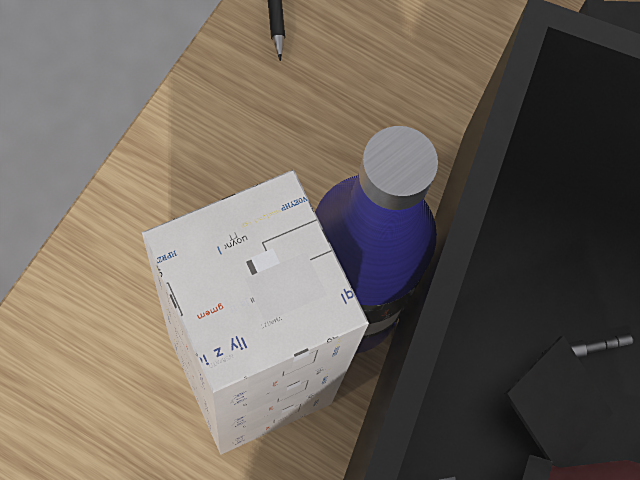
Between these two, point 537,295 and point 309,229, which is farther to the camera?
point 537,295

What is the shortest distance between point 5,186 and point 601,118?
1143 millimetres

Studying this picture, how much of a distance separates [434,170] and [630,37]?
0.156 m

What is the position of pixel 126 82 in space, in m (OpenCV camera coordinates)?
(-0.279, -0.227, 1.651)

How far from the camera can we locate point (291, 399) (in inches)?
22.34

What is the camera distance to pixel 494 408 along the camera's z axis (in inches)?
25.96

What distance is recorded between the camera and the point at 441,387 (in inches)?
26.03

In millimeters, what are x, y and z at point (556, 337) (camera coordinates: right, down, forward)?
(140, 58, 675)

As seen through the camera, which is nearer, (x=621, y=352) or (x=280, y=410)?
(x=280, y=410)

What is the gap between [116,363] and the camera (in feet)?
2.151

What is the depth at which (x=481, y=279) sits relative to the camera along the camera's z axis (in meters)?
0.682

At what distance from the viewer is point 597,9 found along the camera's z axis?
695mm

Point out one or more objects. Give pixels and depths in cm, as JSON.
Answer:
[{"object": "bottle", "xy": [384, 226], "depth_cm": 48.7}]

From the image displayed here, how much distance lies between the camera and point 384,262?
51.6 cm

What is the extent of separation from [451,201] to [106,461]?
24.2 centimetres

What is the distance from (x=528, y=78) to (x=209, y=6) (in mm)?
1218

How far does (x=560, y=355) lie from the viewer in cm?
64.9

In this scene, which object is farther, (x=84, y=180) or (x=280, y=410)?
(x=84, y=180)
